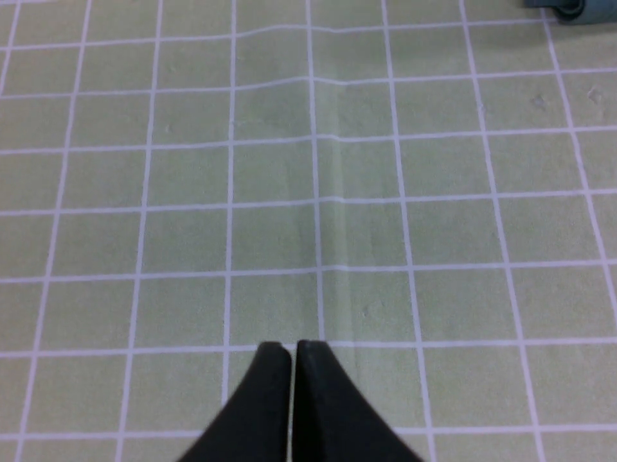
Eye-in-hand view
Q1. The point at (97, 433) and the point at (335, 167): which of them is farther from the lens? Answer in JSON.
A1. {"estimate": "point at (335, 167)"}

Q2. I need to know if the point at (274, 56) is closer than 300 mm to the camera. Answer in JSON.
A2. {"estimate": false}

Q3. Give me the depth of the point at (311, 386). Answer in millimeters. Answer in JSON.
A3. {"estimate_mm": 94}

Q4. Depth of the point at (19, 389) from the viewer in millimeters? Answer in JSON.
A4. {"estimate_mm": 277}

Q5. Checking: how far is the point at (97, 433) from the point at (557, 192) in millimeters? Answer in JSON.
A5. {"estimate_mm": 263}

